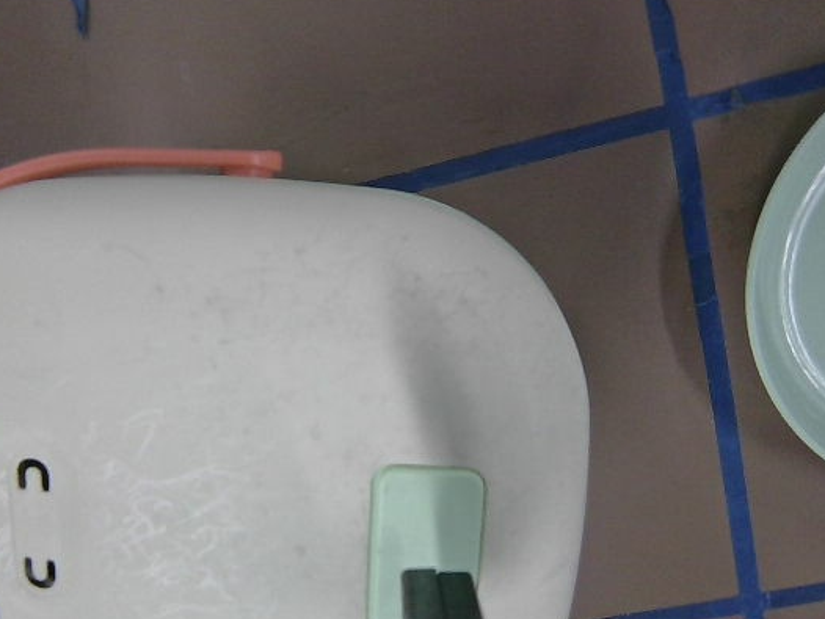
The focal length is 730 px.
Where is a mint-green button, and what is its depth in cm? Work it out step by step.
Pixel: (422, 525)
Edge pixels: (369, 552), (480, 557)
Size in pixels = √((480 - 369)² + (557 - 552)²) = 111 px
Real size ≈ 2.6 cm
Depth = focal length × real size / size in pixels = 730 × 2.6 / 111 = 17.1 cm
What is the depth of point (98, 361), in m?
0.167
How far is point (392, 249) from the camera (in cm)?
16.3
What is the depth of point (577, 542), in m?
0.183
